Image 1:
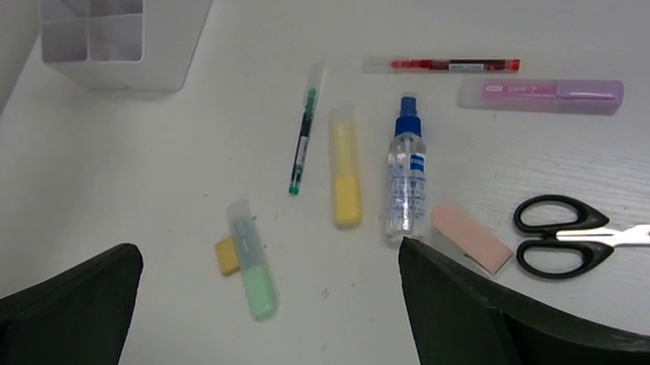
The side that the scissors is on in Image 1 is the right.
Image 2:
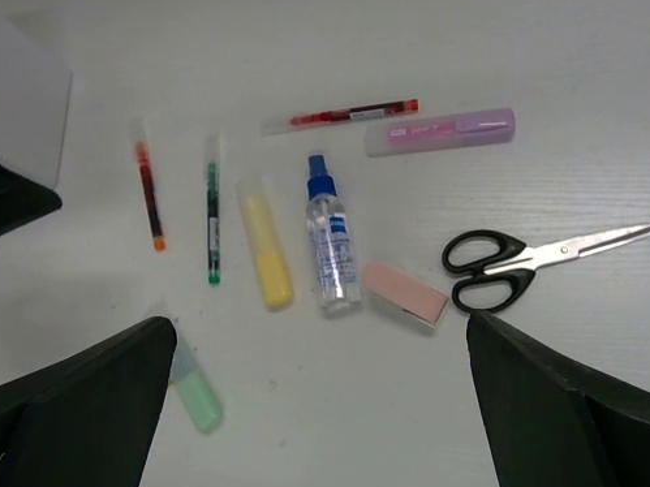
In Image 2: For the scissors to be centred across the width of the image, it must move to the left.
